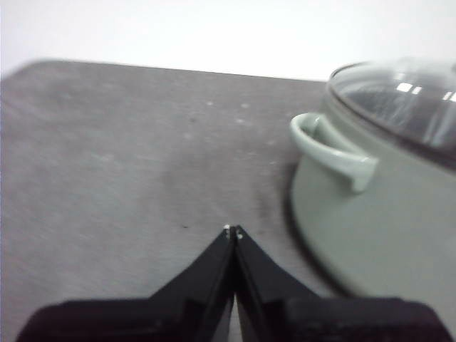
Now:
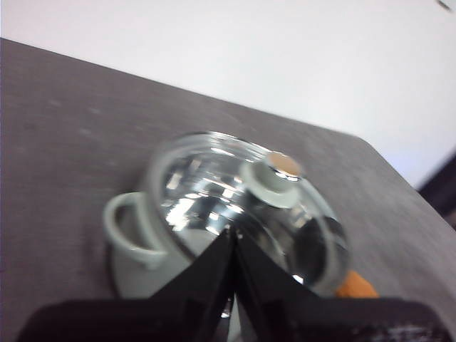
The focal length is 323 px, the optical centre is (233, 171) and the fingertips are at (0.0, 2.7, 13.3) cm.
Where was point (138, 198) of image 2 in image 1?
[321, 118]
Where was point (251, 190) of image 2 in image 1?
out of view
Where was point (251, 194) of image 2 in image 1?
out of view
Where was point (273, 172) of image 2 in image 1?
out of view
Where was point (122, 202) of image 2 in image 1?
[305, 121]
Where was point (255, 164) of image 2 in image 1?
out of view
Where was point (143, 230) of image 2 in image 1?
[337, 140]
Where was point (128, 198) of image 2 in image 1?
[309, 118]
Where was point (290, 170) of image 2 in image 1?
out of view
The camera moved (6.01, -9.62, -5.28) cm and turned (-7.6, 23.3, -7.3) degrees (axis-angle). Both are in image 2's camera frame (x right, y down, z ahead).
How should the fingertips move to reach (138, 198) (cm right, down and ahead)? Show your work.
In image 1: (321, 118)
Lens distortion: small
Corrected for the turn = (321, 118) rotated by (7.6, -23.3, 7.3) degrees = (197, 78)
Parallax in y = 78 - 198 = -120 px
Pixels from centre = 78 - 171 = -93 px
Depth = (focal length × move down - pixels from centre × move ahead) / parallax = (323 × (-9.62) - (-93) × (-5.28)) / (-120) = (-3107.26 - 491.04) / (-120) = -3598.3 / (-120) = 30.0 cm
Right of the camera = (x - centre x) × depth / focal length = (138 - 233) × 30.0 / 323 = -8.8 cm
Down from the camera = (y - centre y) × depth / focal length = (198 - 171) × 30.0 / 323 = 2.5 cm
Offset = (right, down, depth) - fingertips = (-8.8, 2.5, 30.0) - (0.0, 2.7, 13.3) = (-8.8, -0.2, 16.7) cm
Between the fingers? no
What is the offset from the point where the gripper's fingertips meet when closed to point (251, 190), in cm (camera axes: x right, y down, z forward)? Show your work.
In image 1: out of view, so can't triangulate
Depth ≈ 31.4 cm
Right of the camera = (x - centre x) × depth / focal length = (251 - 233) × 31.4 / 323 = 1.7 cm
Down from the camera = (y - centre y) × depth / focal length = (190 - 171) × 31.4 / 323 = 1.8 cm
Offset = (right, down, depth) - fingertips = (1.7, 1.8, 31.4) - (0.0, 2.7, 13.3) = (1.7, -0.9, 18.1) cm
Between the fingers? no
